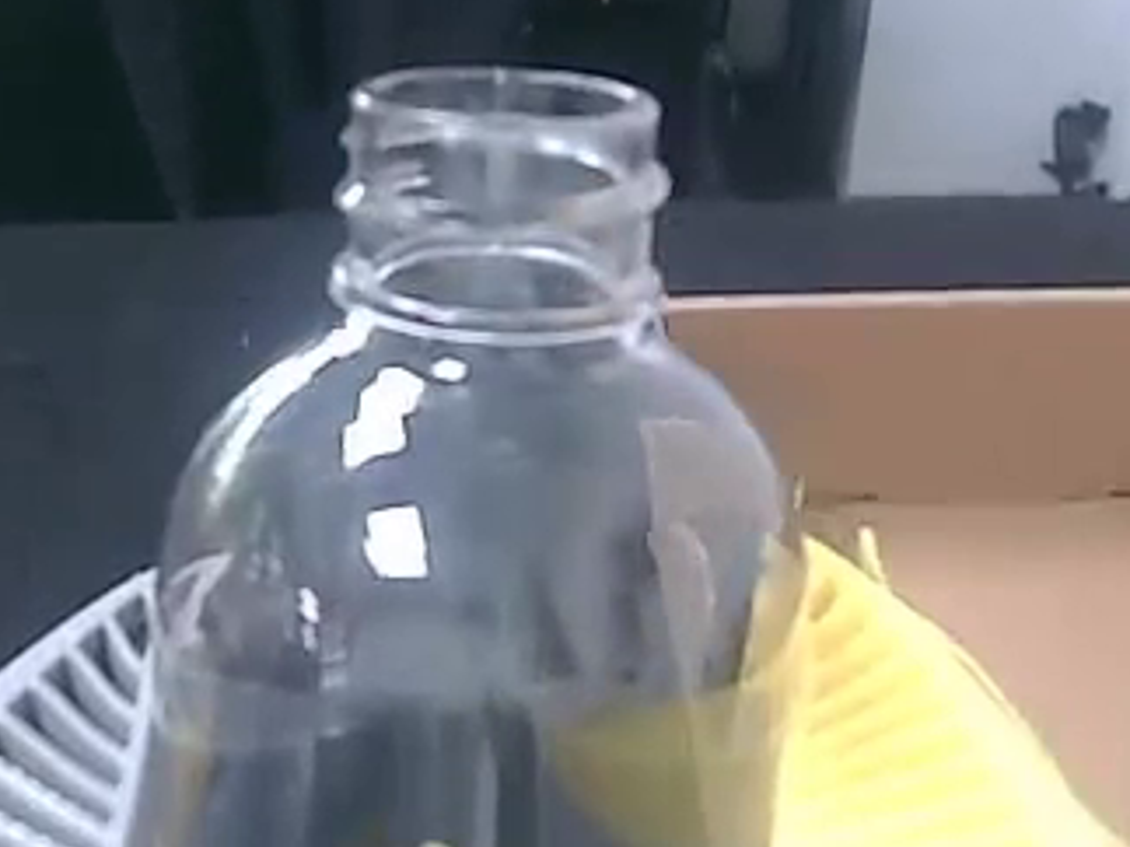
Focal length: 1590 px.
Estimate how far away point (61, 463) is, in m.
0.489
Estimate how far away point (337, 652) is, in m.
0.091
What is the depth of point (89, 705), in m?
0.104
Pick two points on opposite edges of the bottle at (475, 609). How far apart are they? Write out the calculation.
Real size: about 4.0 cm
Edge pixels: (159, 609), (795, 609)
Size in the image = 795 - 159 = 636 px
